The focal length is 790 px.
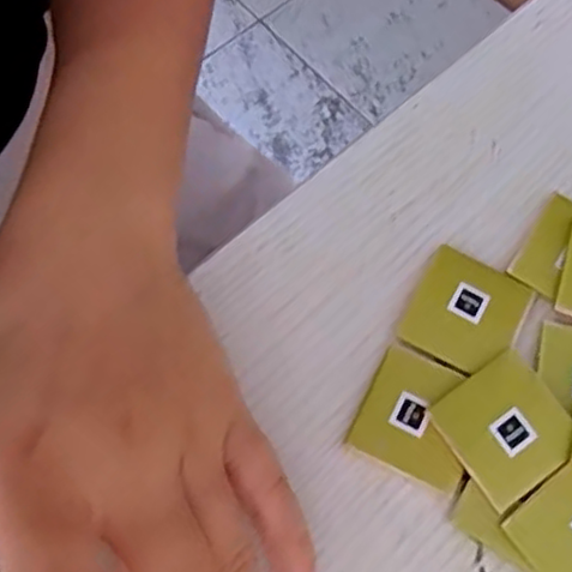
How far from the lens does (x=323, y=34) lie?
1155mm

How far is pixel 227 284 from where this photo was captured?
267 millimetres

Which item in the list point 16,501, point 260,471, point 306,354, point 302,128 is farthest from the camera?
point 302,128

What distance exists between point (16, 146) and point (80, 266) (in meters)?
0.182

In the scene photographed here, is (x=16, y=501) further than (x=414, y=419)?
No

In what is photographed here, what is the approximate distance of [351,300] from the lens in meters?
0.265

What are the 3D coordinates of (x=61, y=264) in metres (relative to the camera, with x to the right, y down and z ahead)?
(-0.062, -0.006, 0.228)

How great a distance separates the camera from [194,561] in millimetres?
203

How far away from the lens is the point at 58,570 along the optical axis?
0.602 feet

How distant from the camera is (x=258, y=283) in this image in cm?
26.8

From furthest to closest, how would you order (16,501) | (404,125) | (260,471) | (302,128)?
(302,128), (404,125), (260,471), (16,501)

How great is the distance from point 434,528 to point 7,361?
130mm

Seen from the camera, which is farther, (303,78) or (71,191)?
(303,78)

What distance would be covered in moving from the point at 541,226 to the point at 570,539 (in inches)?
3.99

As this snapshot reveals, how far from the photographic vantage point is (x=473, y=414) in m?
0.243

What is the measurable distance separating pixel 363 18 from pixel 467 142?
0.944 metres

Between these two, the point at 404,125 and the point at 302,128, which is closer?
the point at 404,125

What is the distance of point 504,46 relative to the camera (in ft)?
0.978

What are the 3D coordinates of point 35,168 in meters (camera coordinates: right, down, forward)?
(-0.076, -0.036, 0.246)

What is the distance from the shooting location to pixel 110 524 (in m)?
0.202

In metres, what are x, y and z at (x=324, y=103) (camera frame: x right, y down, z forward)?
(0.055, -0.260, 1.112)

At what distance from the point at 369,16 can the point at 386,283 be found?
981 millimetres

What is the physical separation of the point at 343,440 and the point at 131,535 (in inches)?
2.91
